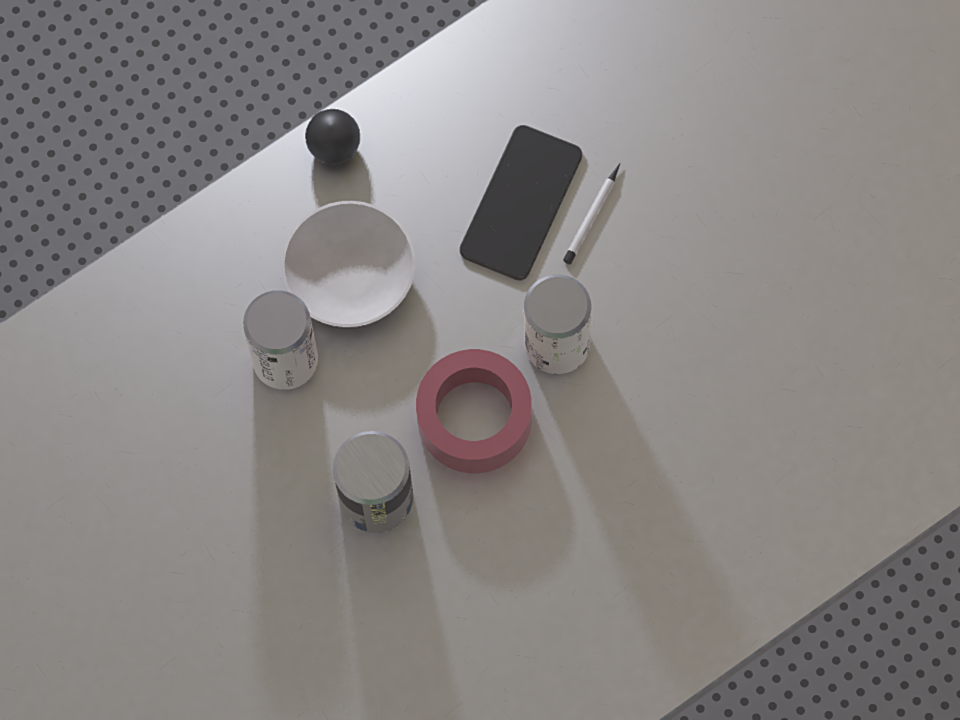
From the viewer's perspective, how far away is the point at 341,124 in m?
3.592

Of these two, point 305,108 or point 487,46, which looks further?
point 305,108

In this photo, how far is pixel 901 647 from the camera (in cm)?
437.6

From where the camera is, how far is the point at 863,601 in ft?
14.421

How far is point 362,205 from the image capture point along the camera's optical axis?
3.582m

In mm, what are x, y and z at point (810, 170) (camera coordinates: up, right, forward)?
(194, 338, 3625)

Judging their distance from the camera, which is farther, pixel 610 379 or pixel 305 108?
pixel 305 108

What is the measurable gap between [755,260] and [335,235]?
427 millimetres

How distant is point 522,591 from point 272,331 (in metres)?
0.355

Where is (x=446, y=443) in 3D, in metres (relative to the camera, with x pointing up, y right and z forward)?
(-0.082, -0.033, 3.491)

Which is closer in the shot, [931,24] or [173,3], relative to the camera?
[931,24]

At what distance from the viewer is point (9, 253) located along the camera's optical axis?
4560 mm

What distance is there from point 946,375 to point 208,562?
0.760m

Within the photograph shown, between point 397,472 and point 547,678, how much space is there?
25.4 centimetres

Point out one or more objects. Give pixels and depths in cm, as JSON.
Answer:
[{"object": "pen", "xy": [590, 217], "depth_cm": 360.3}, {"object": "ball", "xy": [332, 136], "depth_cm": 358.8}]

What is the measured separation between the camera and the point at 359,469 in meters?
3.420

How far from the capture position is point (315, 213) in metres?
3.580

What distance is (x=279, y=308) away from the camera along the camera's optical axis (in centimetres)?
346.0
